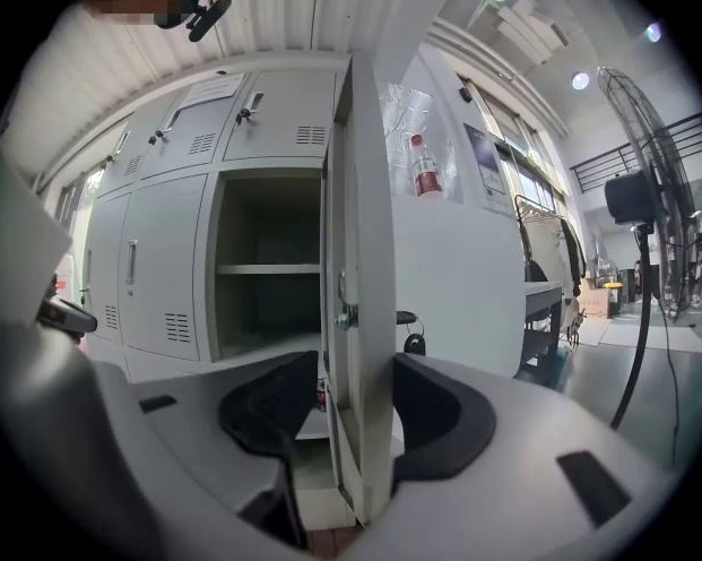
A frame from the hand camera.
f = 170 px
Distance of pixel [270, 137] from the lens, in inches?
12.2 inches
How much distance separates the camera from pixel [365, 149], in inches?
3.7 inches
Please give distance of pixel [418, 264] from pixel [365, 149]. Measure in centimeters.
25.1 centimeters
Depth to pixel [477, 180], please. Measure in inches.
37.9 inches
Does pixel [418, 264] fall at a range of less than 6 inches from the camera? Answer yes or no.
No
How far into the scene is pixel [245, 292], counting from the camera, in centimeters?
50.4 centimeters
